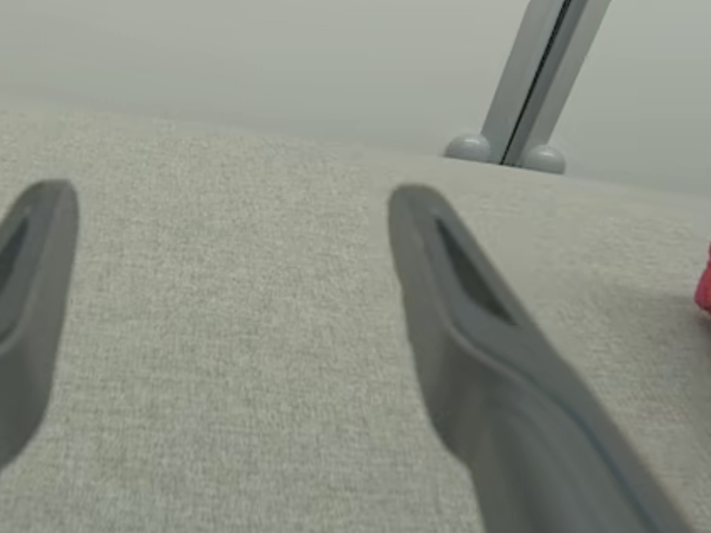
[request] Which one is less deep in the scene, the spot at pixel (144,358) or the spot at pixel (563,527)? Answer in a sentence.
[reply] Comparing how far the spot at pixel (144,358) and the spot at pixel (563,527) are from the camera, the nearer is the spot at pixel (563,527).
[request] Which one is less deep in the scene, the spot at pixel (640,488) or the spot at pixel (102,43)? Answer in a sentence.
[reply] Comparing how far the spot at pixel (640,488) and the spot at pixel (102,43) are from the camera, the nearer is the spot at pixel (640,488).
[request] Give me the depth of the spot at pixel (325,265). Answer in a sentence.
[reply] The spot at pixel (325,265) sits 0.318 m from the camera.
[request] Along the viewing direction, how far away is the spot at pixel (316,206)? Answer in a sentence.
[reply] The scene depth at the spot at pixel (316,206) is 0.356 m.
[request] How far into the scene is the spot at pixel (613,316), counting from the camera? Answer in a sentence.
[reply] The spot at pixel (613,316) lies at roughly 0.335 m from the camera.
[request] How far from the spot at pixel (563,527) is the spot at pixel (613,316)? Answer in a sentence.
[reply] As the crow flies, the spot at pixel (613,316) to the spot at pixel (563,527) is 0.278 m.
